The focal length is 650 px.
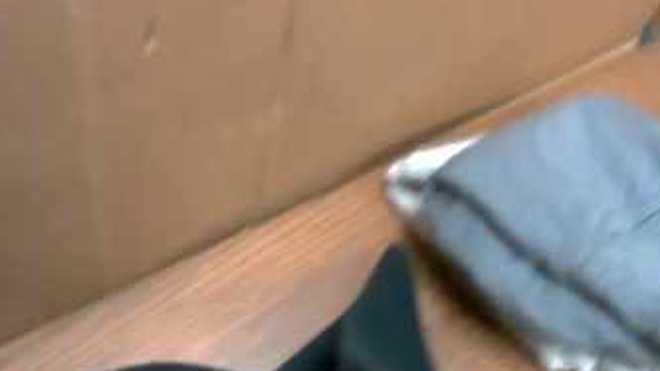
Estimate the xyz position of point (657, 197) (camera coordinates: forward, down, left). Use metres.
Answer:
(0.589, 0.011, -0.313)

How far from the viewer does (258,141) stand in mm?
494

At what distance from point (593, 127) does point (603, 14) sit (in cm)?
19.4

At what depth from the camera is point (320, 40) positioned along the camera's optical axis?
447 mm

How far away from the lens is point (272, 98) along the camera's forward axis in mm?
462

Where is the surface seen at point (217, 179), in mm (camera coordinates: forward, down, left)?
(498, -3, 84)

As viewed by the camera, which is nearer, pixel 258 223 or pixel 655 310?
pixel 655 310

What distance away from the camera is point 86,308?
50.9 centimetres

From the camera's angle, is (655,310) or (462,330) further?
(462,330)

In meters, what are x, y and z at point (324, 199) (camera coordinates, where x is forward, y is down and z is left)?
(0.616, 0.014, 0.004)

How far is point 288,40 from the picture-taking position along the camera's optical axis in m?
0.426

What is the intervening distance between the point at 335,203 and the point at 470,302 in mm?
157

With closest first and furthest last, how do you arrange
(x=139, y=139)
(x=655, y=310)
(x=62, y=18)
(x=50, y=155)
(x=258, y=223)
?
1. (x=62, y=18)
2. (x=50, y=155)
3. (x=139, y=139)
4. (x=655, y=310)
5. (x=258, y=223)

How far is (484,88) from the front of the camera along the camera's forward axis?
2.277 ft

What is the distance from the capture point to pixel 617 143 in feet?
2.047

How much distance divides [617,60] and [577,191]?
0.394 meters

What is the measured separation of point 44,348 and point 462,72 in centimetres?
43.3

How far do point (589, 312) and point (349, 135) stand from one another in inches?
9.99

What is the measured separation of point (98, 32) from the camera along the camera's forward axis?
326mm

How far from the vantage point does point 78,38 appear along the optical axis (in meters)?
0.321

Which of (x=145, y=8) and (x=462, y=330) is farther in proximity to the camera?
(x=462, y=330)

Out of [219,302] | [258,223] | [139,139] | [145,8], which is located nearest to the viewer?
[145,8]

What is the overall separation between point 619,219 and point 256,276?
13.14 inches
